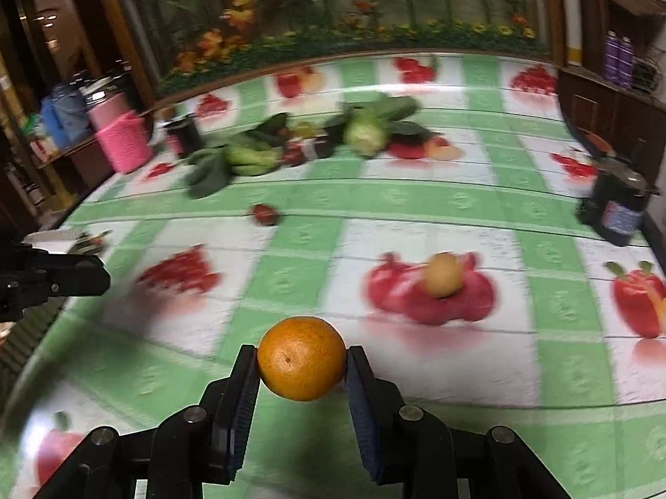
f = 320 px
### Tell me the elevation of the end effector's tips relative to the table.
The tips are 4.1 centimeters up.

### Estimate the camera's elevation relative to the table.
The camera is at 15.7 centimeters.

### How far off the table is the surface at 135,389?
It's 0.0 centimeters up.

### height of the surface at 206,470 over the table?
Its height is 8.6 centimeters.

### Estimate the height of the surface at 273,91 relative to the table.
Its height is 4.3 centimeters.

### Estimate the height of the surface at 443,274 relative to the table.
Its height is 2.0 centimeters.

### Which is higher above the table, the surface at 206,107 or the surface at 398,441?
It's the surface at 398,441.

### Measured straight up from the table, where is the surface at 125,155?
It's 3.5 centimeters up.

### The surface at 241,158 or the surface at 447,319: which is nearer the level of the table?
The surface at 447,319 is lower.

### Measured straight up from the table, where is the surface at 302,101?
Its height is 2.1 centimeters.

